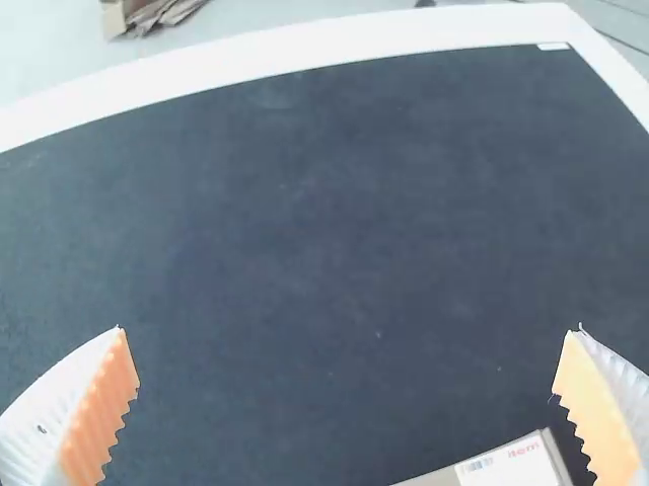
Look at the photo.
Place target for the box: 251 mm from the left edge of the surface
> What's the camera's distance to the point @ (41, 46)? Tell me briefly.
Maybe 242.2 cm.
> The spot at pixel (489, 319) to the spot at pixel (447, 371), how far? Tell me briefly.
7.2 cm
> If you stretched a string from the point @ (41, 46) straight to the spot at pixel (210, 24), how long would it be? Tell me briefly.
Best guess: 106.6 cm.
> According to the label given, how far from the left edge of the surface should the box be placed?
The box should be placed 251 mm from the left edge.
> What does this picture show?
A dark, flat surface with a pale border is seen between two ridged orange and white gripper fingers, with part of a labelled box at the bottom edge.
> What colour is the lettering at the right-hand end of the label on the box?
Red
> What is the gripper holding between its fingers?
Nothing
> Is the spot at pixel (447, 371) more in the foreground than the spot at pixel (210, 24)? (Y/N)
Y
